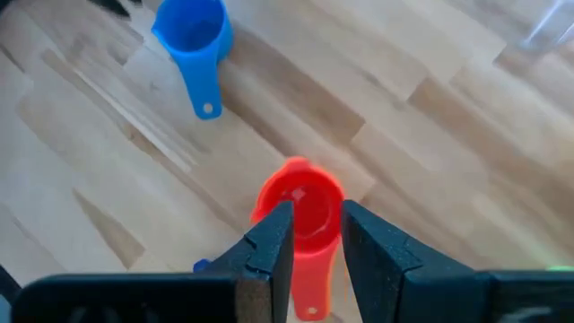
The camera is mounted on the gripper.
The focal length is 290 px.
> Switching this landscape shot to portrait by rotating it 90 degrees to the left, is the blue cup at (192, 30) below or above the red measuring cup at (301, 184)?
below
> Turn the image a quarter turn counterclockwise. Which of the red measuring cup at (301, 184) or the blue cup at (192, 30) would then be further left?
the blue cup
